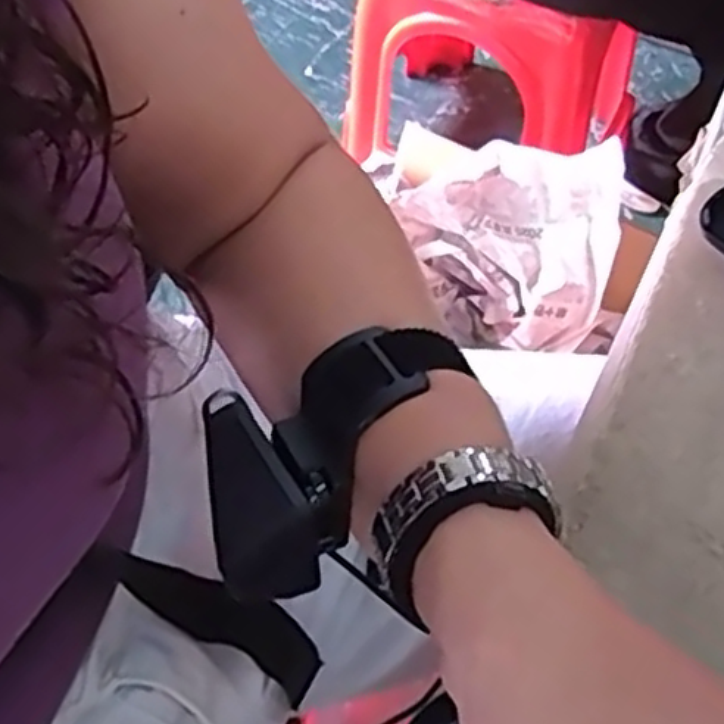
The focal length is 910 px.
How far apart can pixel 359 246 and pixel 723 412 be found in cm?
16.2

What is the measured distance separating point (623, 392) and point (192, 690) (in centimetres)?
20.0

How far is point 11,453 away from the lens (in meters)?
0.19

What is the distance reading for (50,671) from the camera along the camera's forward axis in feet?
1.09

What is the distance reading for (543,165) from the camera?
849mm

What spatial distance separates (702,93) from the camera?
108.2 cm

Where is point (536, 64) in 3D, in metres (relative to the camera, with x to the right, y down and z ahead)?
(0.197, -0.334, 0.969)

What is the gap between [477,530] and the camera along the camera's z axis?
9.72 inches

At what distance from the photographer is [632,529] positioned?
0.34m

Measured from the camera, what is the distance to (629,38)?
3.880ft

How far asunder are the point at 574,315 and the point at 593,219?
0.10 meters

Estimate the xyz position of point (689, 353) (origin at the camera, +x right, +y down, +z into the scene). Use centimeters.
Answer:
(13.9, -0.4, 37.0)

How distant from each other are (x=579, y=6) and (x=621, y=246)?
0.24m

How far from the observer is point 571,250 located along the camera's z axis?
0.86 m

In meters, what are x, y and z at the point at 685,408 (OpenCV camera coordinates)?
(0.132, 0.018, 0.360)

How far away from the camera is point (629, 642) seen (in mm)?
229
